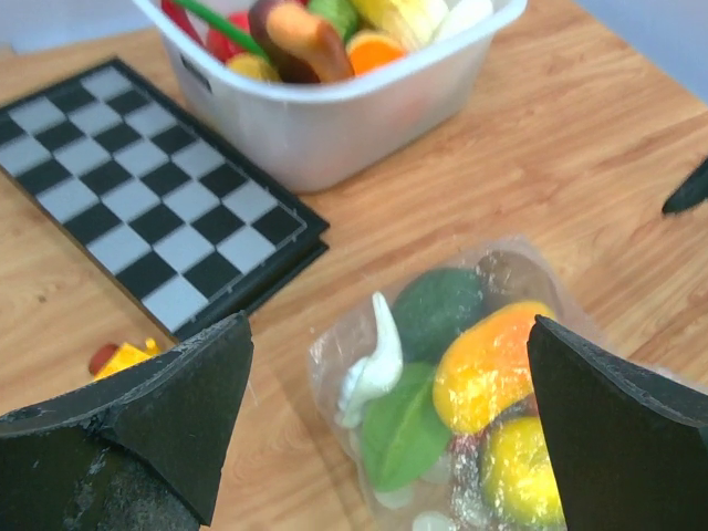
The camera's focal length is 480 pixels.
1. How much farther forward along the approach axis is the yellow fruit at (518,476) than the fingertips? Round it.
1 cm.
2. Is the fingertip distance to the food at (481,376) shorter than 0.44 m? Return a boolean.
True
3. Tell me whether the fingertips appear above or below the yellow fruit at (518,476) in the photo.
Above.
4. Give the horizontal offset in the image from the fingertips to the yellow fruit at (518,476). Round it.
Right: 8 cm.
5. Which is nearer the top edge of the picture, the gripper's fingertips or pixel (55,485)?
The gripper's fingertips.
